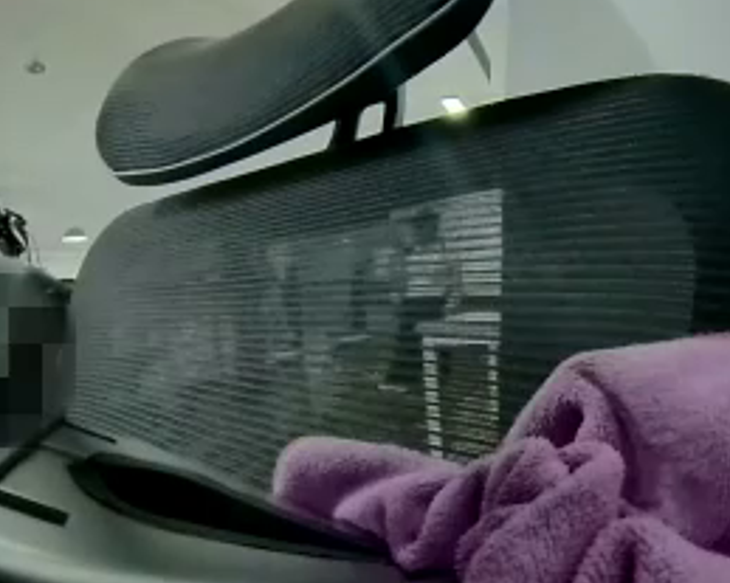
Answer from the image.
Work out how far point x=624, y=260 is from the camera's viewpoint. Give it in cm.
I'd say 12.6 cm.
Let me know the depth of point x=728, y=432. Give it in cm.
Approximately 6.3 cm.
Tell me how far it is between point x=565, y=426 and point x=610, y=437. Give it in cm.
About 1.2 cm apart.
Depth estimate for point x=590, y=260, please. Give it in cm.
I'd estimate 13.4 cm.
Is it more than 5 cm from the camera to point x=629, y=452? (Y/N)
Y
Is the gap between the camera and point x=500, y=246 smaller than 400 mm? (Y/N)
Y
